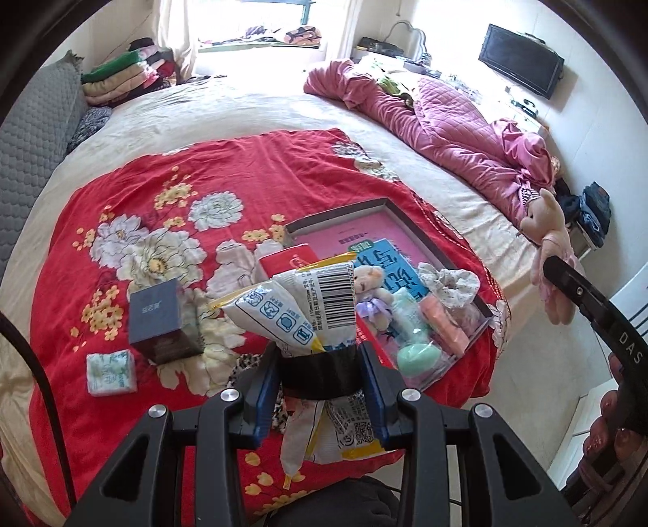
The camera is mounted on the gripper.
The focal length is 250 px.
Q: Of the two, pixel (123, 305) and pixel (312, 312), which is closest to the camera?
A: pixel (312, 312)
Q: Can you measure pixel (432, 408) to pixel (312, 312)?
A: 5.9 cm
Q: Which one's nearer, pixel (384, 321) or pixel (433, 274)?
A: pixel (384, 321)
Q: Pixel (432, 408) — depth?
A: 6.9 cm
